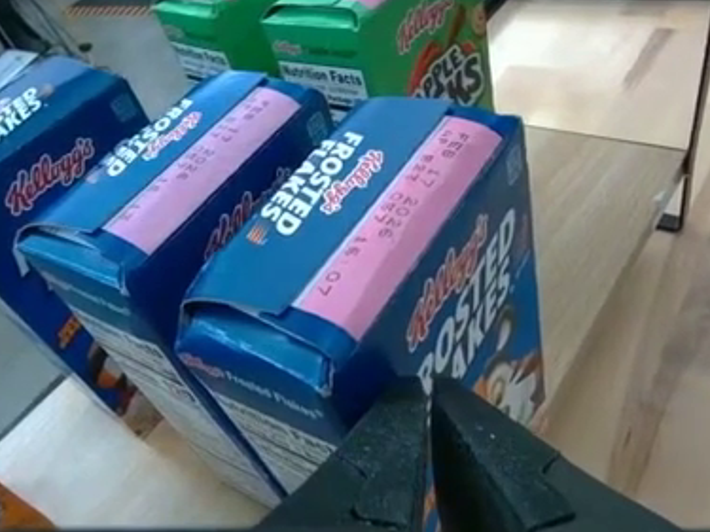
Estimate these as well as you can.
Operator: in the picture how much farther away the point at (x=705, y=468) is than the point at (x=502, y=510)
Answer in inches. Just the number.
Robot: 6.3
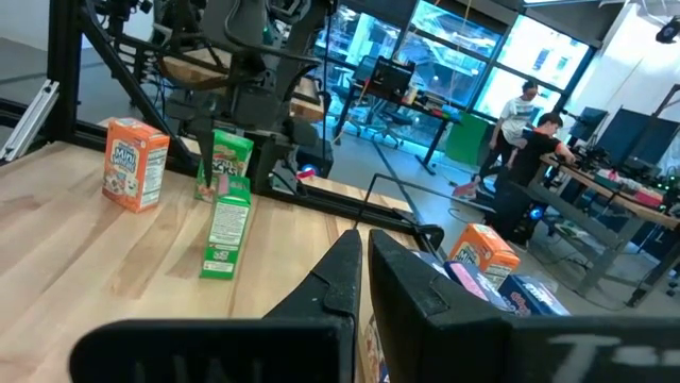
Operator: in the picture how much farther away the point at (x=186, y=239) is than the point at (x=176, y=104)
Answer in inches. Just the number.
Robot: 4.2
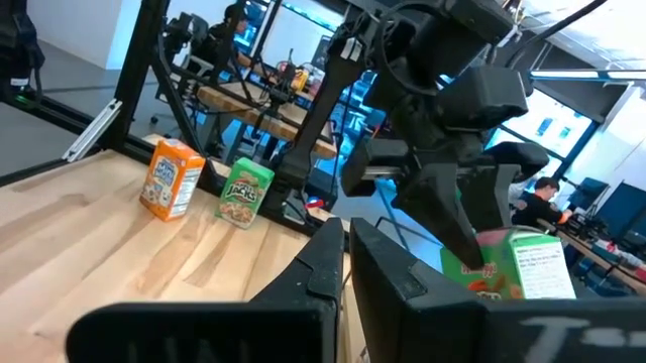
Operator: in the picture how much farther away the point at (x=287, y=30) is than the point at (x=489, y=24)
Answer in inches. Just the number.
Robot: 140.9
